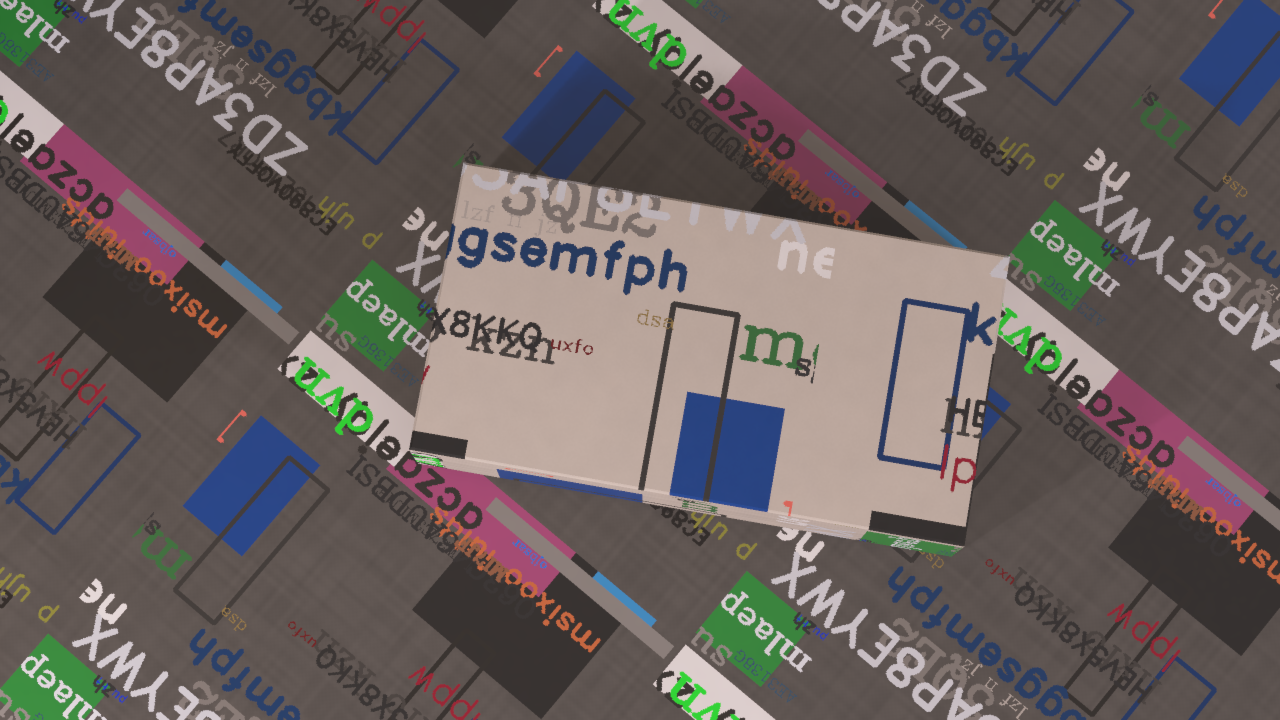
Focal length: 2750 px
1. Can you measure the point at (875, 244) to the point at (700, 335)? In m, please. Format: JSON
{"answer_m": 0.06}
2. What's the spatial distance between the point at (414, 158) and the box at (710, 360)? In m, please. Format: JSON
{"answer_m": 0.13}
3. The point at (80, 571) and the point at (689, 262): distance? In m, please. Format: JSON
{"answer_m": 0.22}
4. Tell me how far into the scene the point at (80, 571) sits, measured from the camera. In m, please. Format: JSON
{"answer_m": 0.87}
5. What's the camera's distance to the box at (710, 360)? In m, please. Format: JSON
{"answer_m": 0.85}
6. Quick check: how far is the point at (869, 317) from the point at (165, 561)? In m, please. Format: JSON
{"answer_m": 0.24}
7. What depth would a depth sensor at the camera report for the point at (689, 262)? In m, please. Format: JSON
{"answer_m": 0.85}
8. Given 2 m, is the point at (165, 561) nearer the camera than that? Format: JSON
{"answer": true}
